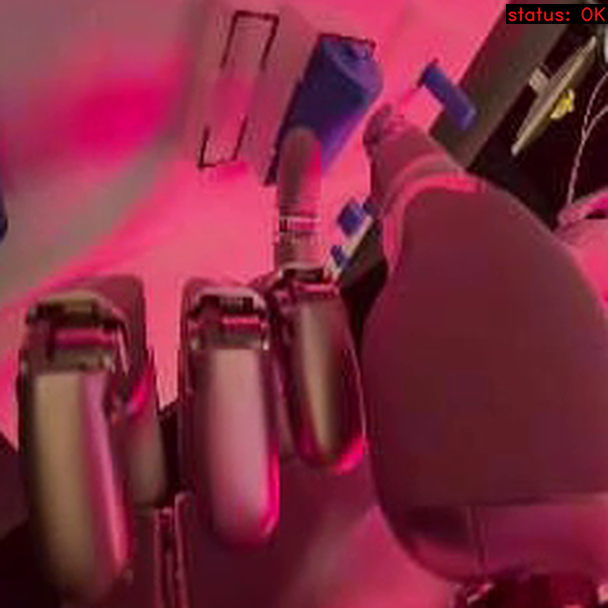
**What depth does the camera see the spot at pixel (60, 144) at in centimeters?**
9.6 centimetres

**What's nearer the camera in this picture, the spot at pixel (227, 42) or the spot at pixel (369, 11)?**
the spot at pixel (227, 42)

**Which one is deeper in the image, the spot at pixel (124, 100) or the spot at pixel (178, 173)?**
the spot at pixel (178, 173)

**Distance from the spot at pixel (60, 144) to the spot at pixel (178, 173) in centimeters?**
5.6 centimetres

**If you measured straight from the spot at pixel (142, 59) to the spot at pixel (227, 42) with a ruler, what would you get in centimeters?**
2.9 centimetres

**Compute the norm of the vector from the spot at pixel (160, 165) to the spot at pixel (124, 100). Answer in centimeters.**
3.4 centimetres

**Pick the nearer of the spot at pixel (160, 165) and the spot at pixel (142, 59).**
the spot at pixel (142, 59)

